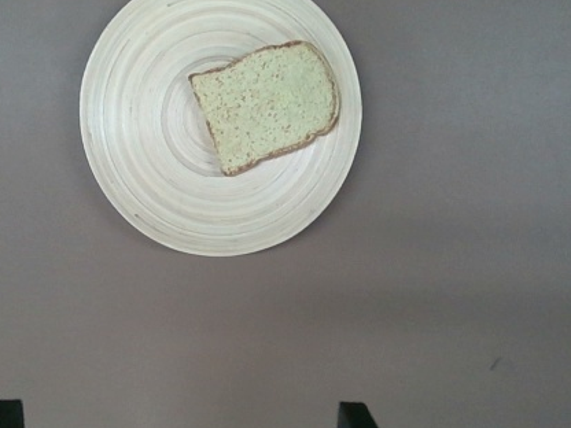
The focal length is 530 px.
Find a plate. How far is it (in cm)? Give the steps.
Pixel: (199, 19)
Opposite edges: (80, 112), (361, 112)
Size in pixels = 361 − 80 = 281 px
Actual size ≈ 29.9 cm
Depth = focal length × actual size / size in pixels = 530 × 29.9 / 281 = 56.4 cm
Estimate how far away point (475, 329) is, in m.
0.631
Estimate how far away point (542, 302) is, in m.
0.620
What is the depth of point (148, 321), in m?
0.650
